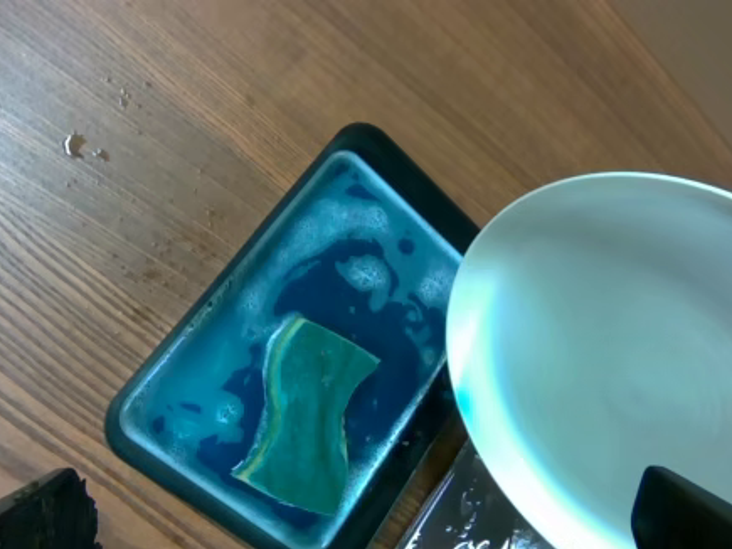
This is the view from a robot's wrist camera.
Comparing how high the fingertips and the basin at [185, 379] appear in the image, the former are lower.
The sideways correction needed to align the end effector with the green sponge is 3.7 centimeters to the left.
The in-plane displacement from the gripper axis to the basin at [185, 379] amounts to 11.4 centimeters to the left and 12.7 centimeters down.
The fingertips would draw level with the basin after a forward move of 22.4 centimeters.
